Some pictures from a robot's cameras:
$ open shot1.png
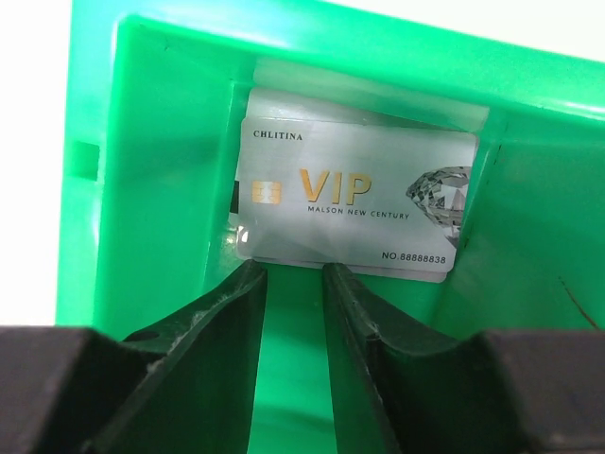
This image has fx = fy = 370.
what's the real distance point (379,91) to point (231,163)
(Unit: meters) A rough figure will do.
Straight-line distance, point (379,91) to point (231,163): 0.07 m.

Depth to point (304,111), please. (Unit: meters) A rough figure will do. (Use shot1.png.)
The distance between the camera and point (304,111) comes out to 0.14 m.

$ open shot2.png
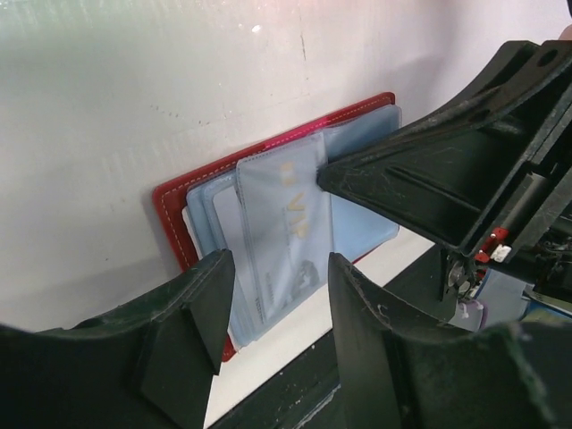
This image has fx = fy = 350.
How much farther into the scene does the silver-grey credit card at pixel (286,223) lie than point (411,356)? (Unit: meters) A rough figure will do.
In this image, the silver-grey credit card at pixel (286,223) is behind point (411,356) by roughly 0.14 m.

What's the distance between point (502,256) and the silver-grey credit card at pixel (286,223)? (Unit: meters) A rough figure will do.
As the crow flies, point (502,256) to the silver-grey credit card at pixel (286,223) is 0.11 m.

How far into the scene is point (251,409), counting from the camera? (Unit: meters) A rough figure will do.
The picture puts point (251,409) at a depth of 0.23 m.

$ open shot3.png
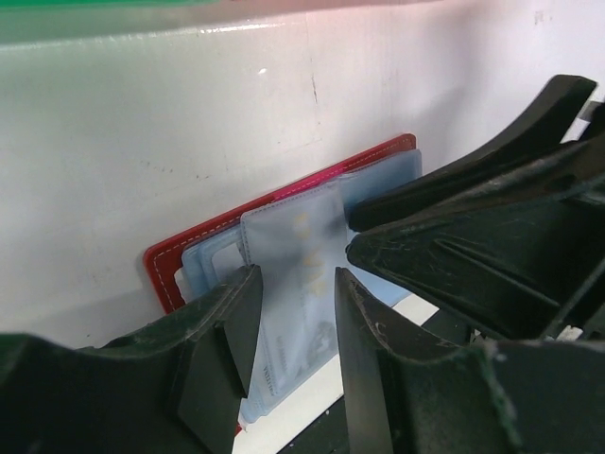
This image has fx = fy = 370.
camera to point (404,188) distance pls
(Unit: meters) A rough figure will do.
The range from the camera to point (404,188) is 0.18 m.

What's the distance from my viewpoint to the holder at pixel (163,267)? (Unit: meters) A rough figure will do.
Measured from the camera, the holder at pixel (163,267) is 0.13 m away.

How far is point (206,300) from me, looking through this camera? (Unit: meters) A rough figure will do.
Point (206,300) is at a depth of 0.10 m.

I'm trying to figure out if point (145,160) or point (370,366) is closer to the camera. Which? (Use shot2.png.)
Looking at point (145,160) and point (370,366), the camera sits closer to point (370,366).

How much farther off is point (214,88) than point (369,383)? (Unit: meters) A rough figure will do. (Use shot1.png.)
Along the optical axis, point (214,88) is offset behind point (369,383) by 0.06 m.

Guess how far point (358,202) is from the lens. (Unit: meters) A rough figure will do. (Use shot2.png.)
Point (358,202) is at a depth of 0.19 m.

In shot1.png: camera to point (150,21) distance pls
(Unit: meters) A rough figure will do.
Measured from the camera, point (150,21) is 0.07 m away.

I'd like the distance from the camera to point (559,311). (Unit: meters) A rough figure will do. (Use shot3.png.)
Measured from the camera, point (559,311) is 0.14 m away.

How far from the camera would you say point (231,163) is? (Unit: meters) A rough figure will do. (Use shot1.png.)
In camera coordinates, point (231,163) has a depth of 0.14 m.

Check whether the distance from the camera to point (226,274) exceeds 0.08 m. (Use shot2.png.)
Yes.

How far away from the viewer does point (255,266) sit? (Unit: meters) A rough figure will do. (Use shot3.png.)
The scene depth at point (255,266) is 0.14 m.

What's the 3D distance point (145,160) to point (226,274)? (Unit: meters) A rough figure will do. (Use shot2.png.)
The real-world distance between point (145,160) and point (226,274) is approximately 0.05 m.

